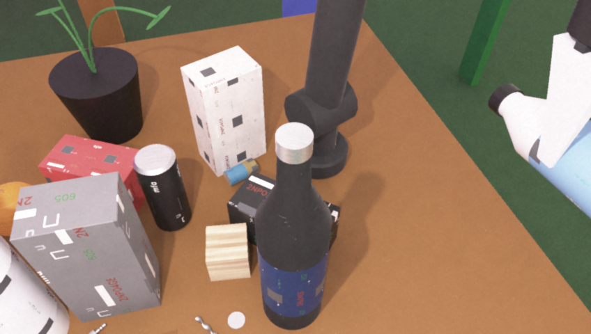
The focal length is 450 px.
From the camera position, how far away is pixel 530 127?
377 mm

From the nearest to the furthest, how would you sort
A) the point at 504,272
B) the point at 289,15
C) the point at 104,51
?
the point at 504,272
the point at 104,51
the point at 289,15

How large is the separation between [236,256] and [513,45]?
8.232 feet

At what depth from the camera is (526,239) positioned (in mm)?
642

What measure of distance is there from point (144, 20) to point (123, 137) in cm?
218.3

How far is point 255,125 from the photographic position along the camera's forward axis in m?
0.687

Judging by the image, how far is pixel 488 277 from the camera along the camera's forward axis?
0.602 m

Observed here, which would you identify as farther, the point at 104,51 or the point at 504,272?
the point at 104,51

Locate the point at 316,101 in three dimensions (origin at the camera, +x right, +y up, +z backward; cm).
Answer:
(2.9, 8.9, -61.1)

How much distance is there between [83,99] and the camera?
65.2 cm

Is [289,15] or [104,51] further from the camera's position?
[289,15]

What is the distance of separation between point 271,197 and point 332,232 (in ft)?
0.704

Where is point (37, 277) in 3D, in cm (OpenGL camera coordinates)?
(-28.6, -12.3, -49.5)

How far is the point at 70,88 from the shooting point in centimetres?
66.8

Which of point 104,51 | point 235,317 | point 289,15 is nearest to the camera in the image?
point 235,317

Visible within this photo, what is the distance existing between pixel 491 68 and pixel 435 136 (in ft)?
6.131

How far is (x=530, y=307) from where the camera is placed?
574 millimetres

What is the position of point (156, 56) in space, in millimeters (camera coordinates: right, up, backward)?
(-287, 228, -923)

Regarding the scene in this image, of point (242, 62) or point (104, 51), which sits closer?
point (242, 62)

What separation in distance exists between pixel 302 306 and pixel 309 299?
14 millimetres

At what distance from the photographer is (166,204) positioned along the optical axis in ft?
1.936

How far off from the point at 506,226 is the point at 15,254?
628 millimetres

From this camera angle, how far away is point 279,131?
35.3 centimetres
